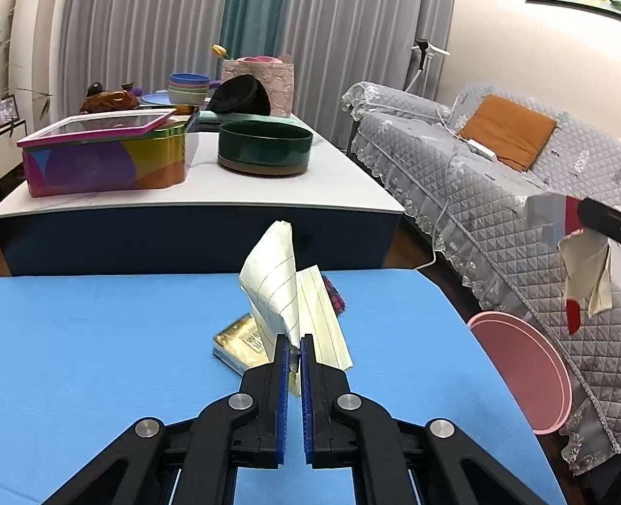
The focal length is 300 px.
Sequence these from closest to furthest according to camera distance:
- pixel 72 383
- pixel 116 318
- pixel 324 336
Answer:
pixel 324 336, pixel 72 383, pixel 116 318

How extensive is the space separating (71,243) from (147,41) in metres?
1.961

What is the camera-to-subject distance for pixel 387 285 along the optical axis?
1.379ft

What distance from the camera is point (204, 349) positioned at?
0.276m

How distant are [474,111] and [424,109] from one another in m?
0.331

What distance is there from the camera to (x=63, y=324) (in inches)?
9.71

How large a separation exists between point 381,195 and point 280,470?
14.67 inches

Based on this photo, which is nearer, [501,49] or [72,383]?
[72,383]

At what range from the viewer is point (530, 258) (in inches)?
25.70

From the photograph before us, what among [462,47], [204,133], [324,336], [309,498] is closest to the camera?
[324,336]

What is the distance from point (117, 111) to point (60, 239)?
22.0 centimetres

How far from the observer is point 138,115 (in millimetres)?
340

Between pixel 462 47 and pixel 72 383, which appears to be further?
pixel 462 47

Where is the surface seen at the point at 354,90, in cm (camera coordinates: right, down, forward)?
(27.6, -98.2, 162.8)

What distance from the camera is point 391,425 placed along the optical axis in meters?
0.062

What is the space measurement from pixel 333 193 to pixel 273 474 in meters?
0.335

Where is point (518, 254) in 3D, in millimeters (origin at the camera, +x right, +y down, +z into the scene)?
(581, -1, 690)

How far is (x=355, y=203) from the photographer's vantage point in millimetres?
383

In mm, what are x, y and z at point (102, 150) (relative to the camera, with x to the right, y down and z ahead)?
(-242, -124, 277)

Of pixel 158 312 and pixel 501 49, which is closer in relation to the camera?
pixel 158 312

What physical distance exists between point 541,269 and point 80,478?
87.4 cm

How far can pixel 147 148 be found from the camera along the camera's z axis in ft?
0.974

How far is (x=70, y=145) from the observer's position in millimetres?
257
